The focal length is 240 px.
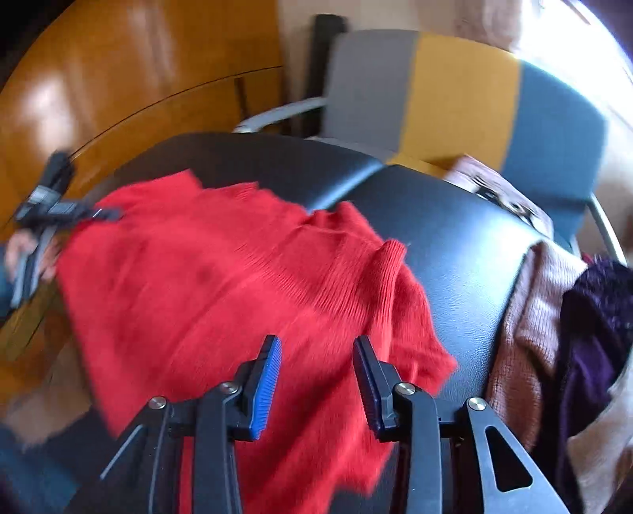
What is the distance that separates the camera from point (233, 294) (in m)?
0.17

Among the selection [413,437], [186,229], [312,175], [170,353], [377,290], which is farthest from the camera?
[312,175]

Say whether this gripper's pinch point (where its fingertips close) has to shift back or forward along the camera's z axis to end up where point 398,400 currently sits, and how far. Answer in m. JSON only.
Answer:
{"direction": "back", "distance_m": 0.058}

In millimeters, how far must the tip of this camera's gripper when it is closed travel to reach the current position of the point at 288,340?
27

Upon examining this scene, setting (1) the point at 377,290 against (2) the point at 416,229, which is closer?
(1) the point at 377,290

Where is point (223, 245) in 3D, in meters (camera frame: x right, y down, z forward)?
(-0.084, -0.028, 0.211)

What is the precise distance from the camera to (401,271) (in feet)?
0.64

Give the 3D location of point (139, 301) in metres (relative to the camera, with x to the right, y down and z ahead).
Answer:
(-0.144, 0.020, 0.160)

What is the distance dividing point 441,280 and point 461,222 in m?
0.11

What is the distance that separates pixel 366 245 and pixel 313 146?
1.070 feet

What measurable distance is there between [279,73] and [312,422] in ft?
5.50

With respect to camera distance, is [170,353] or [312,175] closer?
[170,353]

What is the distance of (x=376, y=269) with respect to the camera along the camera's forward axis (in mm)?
188

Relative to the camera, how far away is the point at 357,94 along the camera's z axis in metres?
0.77

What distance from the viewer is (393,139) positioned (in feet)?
2.61

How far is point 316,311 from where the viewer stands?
165mm

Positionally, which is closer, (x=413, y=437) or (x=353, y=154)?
(x=413, y=437)

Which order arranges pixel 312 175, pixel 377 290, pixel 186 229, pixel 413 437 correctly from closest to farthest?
pixel 413 437
pixel 377 290
pixel 186 229
pixel 312 175

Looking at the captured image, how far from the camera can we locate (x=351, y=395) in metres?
0.12

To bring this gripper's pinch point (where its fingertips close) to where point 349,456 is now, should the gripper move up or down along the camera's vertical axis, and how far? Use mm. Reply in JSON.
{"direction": "down", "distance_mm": 62}

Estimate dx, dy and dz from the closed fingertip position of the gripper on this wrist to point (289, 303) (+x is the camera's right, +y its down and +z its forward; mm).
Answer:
(-19, -18, 40)

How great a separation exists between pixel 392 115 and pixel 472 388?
3.037ft

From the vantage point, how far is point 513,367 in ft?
0.44

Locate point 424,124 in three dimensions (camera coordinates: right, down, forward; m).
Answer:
(0.387, -0.544, 0.684)

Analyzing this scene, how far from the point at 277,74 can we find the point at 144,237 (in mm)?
1504

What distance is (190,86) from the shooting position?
30.92 inches
